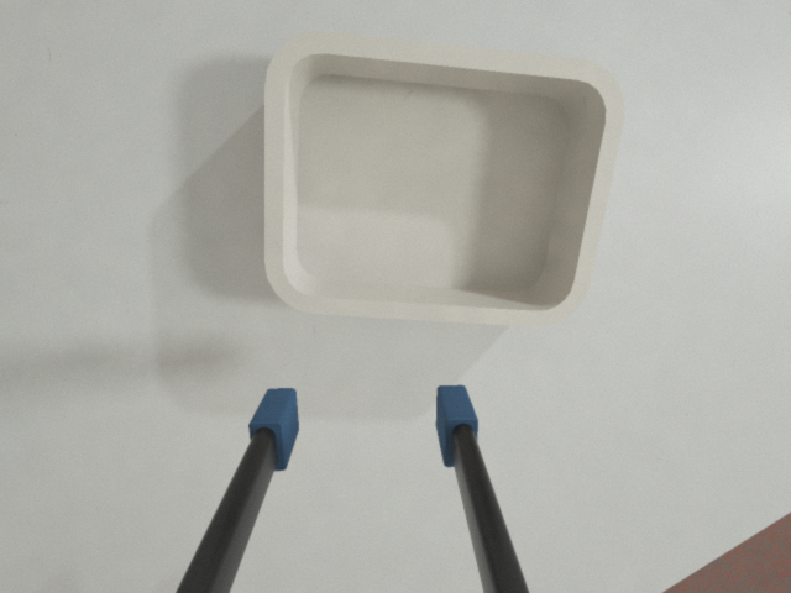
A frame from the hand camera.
fingers to the spot at 630,105 forward along the gripper's axis ... 7.3cm
in-hand camera vertical offset from the gripper's centerline to the spot at 749,252 ... up: 3.7cm
axial distance tip to the spot at 749,252 ... 7.4cm
tool tip to the spot at 14,361 ... 17.9cm
Gripper-view vertical move to the spot at 630,105 ... up
lateral move to align with the spot at 630,105 ... right: 11.3cm
the spot at 749,252 left/right of gripper ... right
